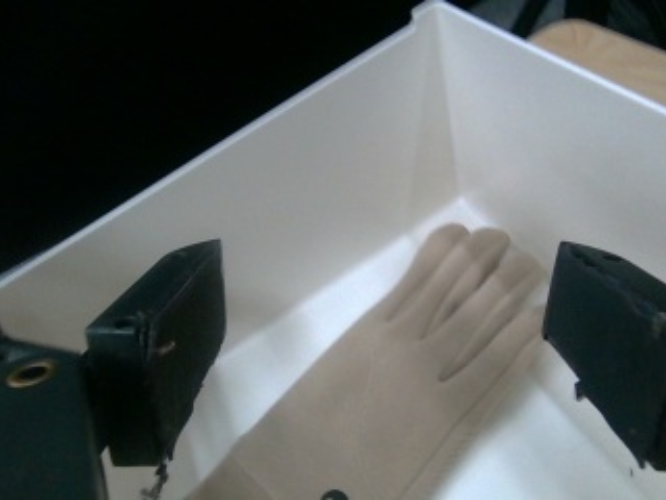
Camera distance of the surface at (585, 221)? 207 mm
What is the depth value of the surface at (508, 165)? 241 mm
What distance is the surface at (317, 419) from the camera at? 231 mm
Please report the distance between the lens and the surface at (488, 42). 200 mm
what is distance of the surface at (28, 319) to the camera 223 mm
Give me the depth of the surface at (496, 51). 199 mm
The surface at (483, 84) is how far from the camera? 221 mm
